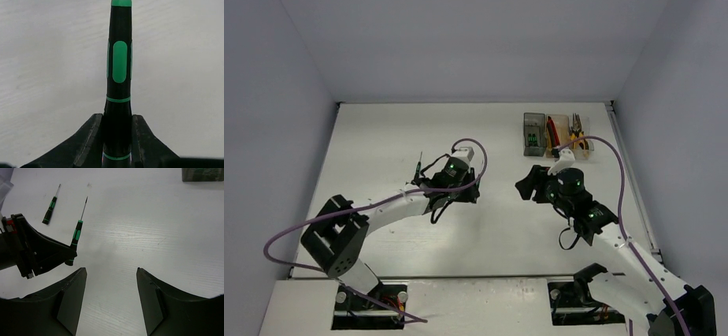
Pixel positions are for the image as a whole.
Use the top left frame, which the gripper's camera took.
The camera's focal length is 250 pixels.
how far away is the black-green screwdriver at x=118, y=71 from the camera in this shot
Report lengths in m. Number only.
0.127

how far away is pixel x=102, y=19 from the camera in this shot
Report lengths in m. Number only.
0.207

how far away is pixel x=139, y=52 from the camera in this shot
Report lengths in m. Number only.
0.221

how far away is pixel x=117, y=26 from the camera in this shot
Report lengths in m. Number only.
0.121

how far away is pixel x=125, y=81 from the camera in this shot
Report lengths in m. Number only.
0.129

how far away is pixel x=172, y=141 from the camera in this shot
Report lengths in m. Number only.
0.242

